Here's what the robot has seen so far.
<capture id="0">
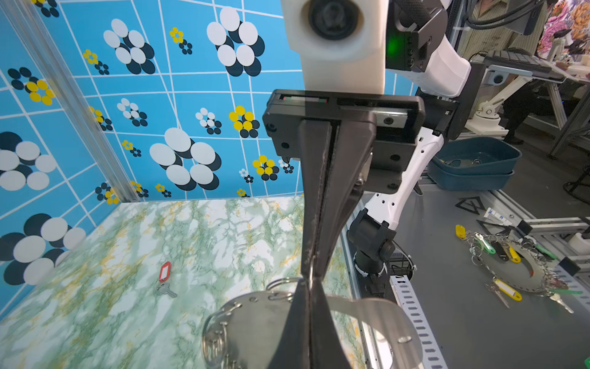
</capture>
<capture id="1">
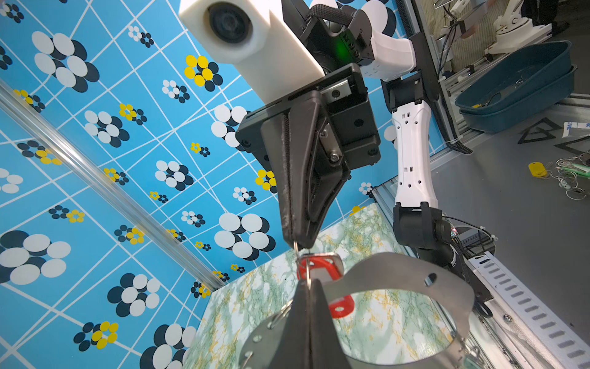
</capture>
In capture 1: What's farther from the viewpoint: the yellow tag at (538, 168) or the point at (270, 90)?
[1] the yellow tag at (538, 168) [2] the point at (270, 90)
[1]
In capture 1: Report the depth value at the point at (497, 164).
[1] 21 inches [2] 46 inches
[1]
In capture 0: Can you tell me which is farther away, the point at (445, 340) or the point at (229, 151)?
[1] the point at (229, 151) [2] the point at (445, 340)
[1]
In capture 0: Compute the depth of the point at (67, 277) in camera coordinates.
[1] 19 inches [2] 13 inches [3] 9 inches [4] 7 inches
[1]
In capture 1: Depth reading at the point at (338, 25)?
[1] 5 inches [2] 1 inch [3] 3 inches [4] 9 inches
[4]
